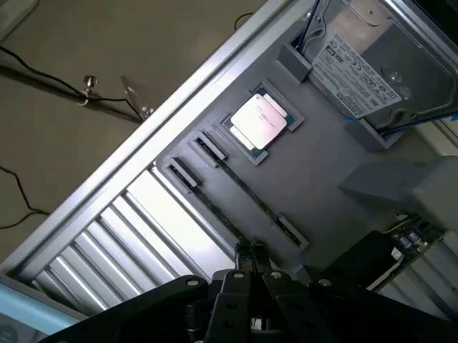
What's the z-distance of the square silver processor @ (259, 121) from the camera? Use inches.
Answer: 10.2 inches
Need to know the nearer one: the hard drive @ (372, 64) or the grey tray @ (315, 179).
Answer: The hard drive
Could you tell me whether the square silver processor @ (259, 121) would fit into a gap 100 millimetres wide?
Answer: Yep
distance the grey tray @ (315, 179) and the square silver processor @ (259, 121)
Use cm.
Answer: 7.7 centimetres
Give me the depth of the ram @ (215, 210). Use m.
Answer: 0.274 metres
